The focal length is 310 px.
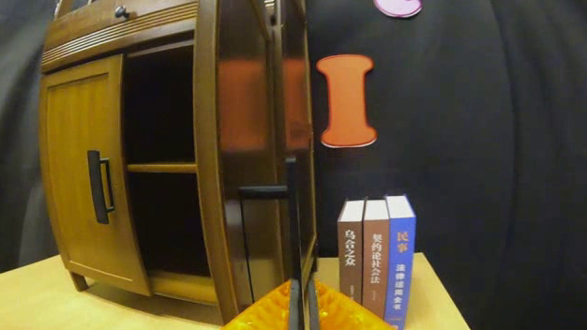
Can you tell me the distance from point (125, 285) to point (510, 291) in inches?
45.30

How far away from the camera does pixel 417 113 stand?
820 millimetres

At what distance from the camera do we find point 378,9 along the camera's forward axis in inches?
31.50

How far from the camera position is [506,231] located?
784mm

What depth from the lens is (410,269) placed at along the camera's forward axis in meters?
0.43

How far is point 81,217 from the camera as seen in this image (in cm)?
51.4

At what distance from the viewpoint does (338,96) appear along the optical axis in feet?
2.80

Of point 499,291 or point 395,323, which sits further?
point 499,291

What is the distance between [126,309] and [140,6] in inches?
28.99

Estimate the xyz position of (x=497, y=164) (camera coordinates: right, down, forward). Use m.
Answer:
(0.632, 0.012, 0.775)

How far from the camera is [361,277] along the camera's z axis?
0.46m

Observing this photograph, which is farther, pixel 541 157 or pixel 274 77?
pixel 541 157

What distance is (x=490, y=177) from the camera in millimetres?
786

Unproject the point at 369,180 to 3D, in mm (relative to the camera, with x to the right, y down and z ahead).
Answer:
(228, 55, 872)

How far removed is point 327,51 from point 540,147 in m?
0.75

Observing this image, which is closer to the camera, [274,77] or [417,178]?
[274,77]

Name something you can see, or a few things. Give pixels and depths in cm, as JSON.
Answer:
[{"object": "light wooden floor", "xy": [82, 323], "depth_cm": 43.8}]

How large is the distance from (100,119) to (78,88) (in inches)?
4.33
